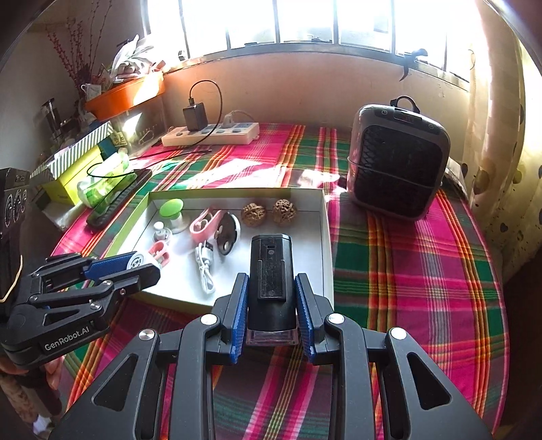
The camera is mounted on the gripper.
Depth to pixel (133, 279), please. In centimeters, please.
12.5 cm
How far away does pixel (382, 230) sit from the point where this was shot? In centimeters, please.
22.6 cm
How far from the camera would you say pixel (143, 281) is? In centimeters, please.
13.5 cm
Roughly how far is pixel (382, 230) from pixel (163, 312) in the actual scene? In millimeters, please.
261 mm
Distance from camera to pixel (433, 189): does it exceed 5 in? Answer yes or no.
Yes
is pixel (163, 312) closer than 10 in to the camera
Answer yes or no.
Yes
